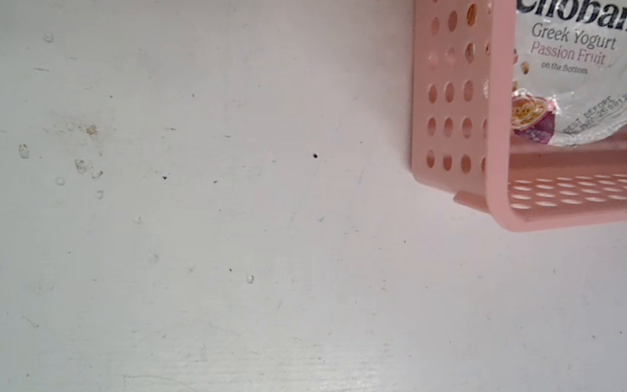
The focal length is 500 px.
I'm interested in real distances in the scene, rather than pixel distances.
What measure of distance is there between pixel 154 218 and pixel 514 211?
15.8 cm

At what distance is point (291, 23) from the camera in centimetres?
23.8

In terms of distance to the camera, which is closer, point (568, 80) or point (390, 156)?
point (568, 80)

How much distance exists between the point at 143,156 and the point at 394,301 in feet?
0.50

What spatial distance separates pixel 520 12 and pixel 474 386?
0.21m

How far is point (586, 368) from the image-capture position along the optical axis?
341 mm

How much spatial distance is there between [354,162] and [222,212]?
72 mm

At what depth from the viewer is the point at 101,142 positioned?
0.22 m

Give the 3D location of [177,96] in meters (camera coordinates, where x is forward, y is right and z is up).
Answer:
(0.225, -0.061, 0.042)

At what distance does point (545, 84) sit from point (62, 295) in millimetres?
232

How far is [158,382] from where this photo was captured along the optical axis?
24.0cm

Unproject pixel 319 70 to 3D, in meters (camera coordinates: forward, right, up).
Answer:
(0.246, 0.003, 0.058)

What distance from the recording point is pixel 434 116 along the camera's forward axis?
0.24m

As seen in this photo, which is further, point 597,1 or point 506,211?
point 597,1

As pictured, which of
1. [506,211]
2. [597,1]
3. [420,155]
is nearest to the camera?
[506,211]

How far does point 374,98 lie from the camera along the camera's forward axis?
25.8 cm

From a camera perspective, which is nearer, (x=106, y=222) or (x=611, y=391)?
(x=106, y=222)

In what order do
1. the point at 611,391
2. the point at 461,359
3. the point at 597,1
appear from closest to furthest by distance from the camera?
1. the point at 597,1
2. the point at 461,359
3. the point at 611,391

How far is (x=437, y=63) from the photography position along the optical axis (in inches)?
9.44

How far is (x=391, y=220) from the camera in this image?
0.27 metres

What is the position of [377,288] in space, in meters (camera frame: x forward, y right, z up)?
(0.275, 0.035, -0.048)

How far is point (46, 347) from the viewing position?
221mm

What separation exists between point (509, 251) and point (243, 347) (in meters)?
0.17
